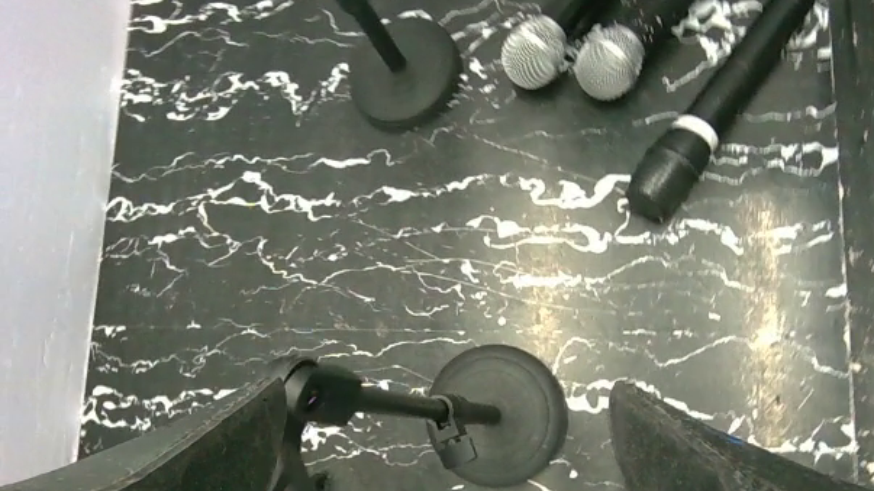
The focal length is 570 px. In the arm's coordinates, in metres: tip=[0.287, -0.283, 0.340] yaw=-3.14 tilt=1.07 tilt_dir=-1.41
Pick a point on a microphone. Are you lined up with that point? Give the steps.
Microphone: at (674, 162)
Spot straight below the gripper: (563, 415)
Gap right in the image ≈ 0.090 m
Gap up in the image ≈ 0.183 m
Image right, in the arm's axes = (cos(yaw), sin(yaw)) = (cos(-3.14), sin(-3.14)) = (-1.000, -0.002)
Image up, in the arm's axes = (-sin(yaw), cos(yaw)) = (0.002, -1.000)
Move = gap right * image right + gap up * image up = 0.090 * (-1.000, -0.002) + 0.183 * (0.002, -1.000) = (-0.090, -0.183) m
New position = tip + move = (0.287, -0.283) + (-0.090, -0.183) = (0.197, -0.466) m
Distance to move = sqrt((-0.090)^2 + (-0.183)^2) = 0.204 m
Lined up (within 0.02 m)? 0.204 >= 0.02, so no
